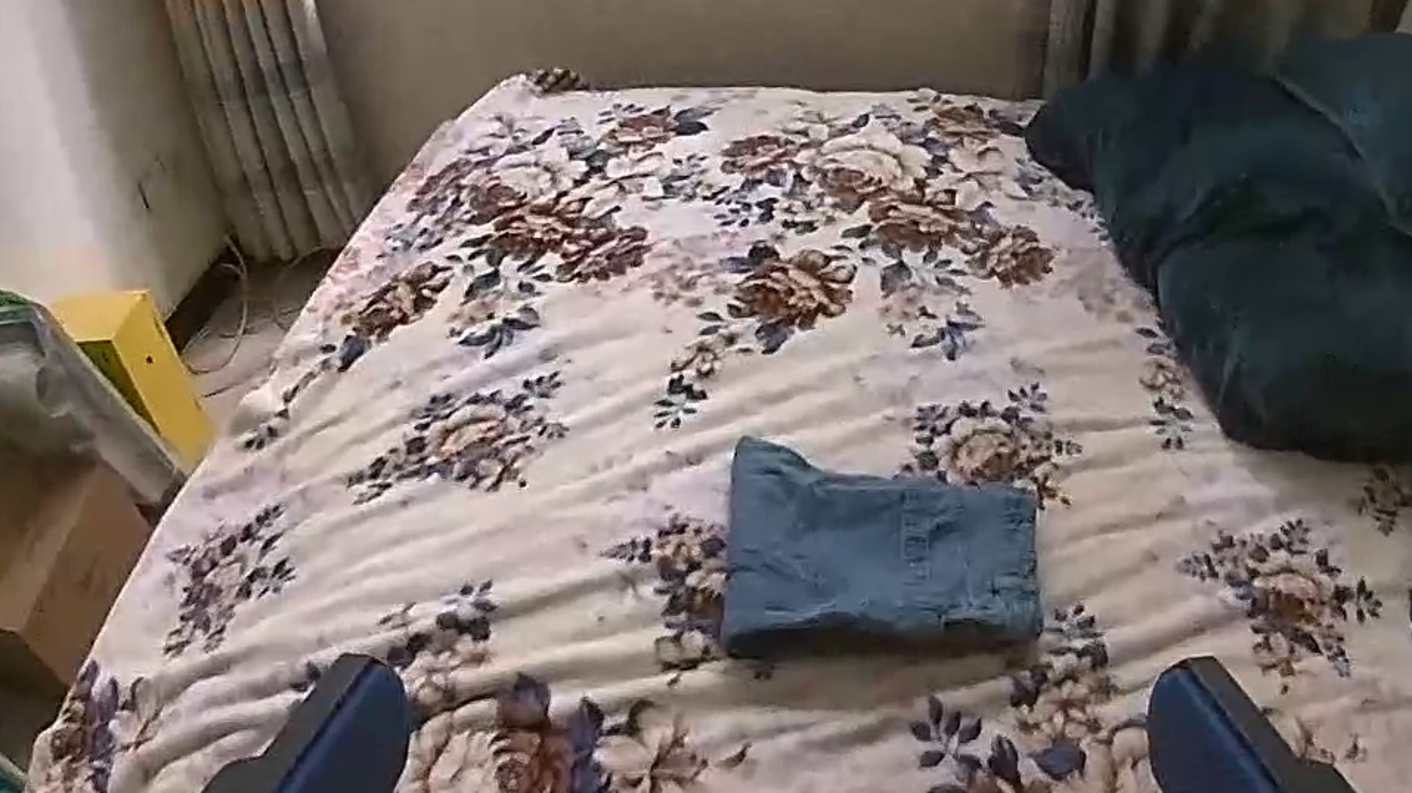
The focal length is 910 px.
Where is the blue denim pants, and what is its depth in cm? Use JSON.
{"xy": [882, 573], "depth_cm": 86.6}
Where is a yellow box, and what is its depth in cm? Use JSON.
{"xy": [146, 353], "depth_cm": 155.3}
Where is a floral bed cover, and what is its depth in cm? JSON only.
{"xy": [615, 306], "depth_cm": 123.7}
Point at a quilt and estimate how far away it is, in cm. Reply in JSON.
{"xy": [1358, 266], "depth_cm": 97.5}
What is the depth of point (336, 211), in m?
2.184
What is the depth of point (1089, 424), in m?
1.068
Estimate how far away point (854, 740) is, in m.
0.772
